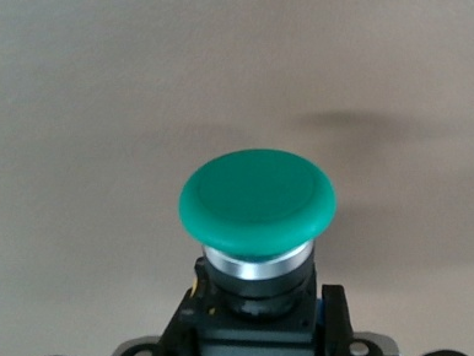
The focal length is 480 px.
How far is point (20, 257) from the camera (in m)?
0.200
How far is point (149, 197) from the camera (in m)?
0.180
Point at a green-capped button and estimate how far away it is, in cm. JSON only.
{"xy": [254, 201], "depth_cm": 11.7}
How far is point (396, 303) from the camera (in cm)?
19.6
